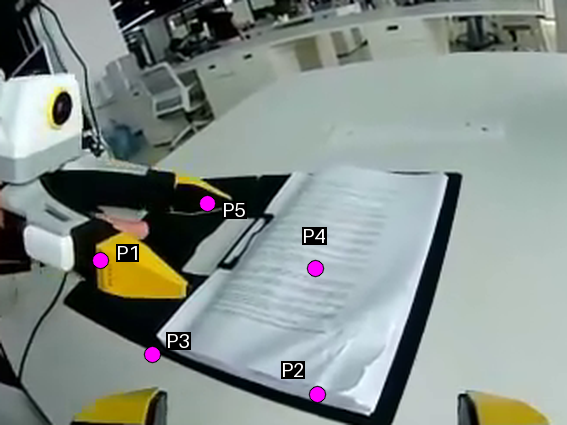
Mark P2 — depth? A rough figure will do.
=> ~23 centimetres.
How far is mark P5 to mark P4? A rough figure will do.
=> ~13 centimetres.
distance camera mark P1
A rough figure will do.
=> ~17 centimetres.
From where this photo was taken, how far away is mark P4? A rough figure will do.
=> ~34 centimetres.
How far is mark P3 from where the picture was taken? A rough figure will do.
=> ~32 centimetres.
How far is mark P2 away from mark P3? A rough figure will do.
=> ~18 centimetres.
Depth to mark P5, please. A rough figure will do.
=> ~27 centimetres.
